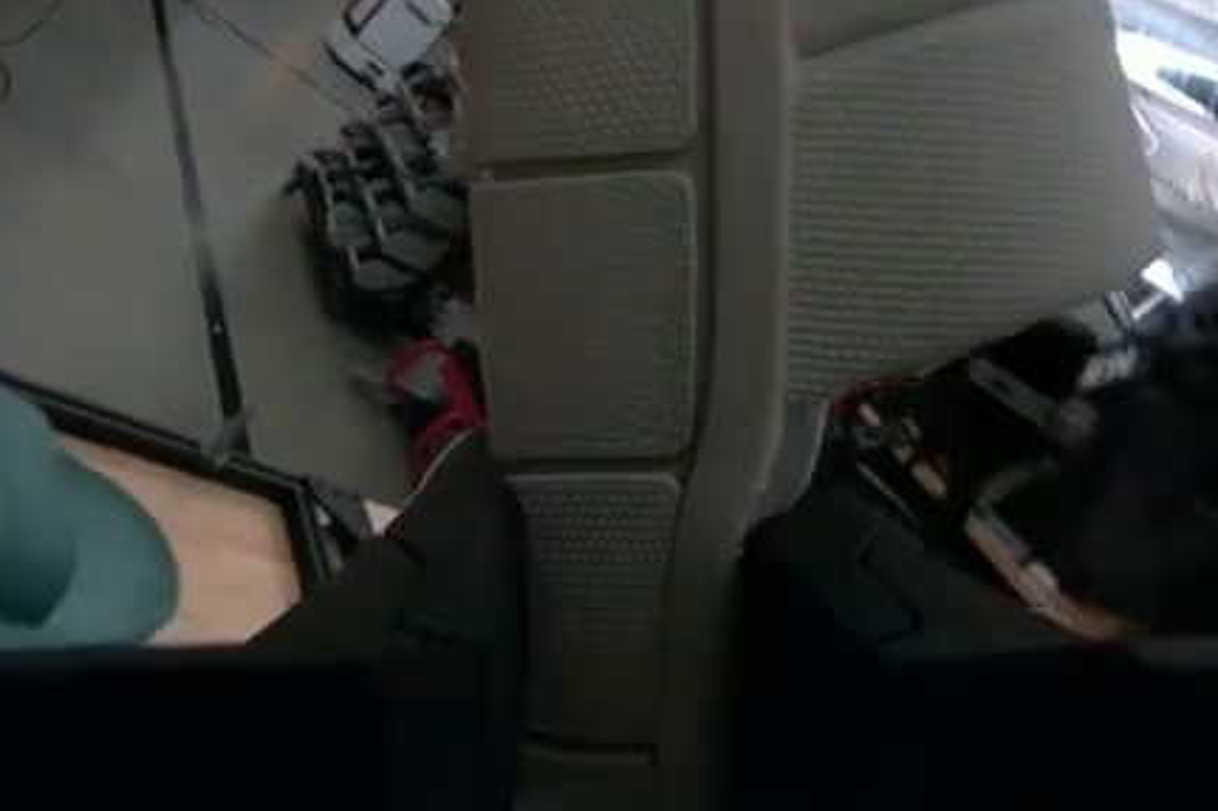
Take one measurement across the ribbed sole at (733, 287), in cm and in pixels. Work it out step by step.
Real size ≈ 5.9 cm
Edge pixels: (481, 309), (1149, 251)
Size in pixels = √((1149 - 481)² + (309 - 251)²) = 671 px
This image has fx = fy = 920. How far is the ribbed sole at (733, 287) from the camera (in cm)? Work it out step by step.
Distance = focal length × real size / size in pixels = 920 × 5.9 / 671 = 8.1 cm
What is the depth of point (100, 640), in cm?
29.0
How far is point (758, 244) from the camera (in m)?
0.078
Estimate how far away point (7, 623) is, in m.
0.250
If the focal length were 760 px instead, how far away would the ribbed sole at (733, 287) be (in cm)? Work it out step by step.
Distance = focal length × real size / size in pixels = 760 × 5.9 / 671 = 6.7 cm
